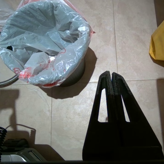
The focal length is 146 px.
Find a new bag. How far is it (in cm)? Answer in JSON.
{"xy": [44, 45], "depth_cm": 54.9}
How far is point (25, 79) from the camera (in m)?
0.406
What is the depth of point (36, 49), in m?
0.520
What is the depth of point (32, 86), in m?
0.672
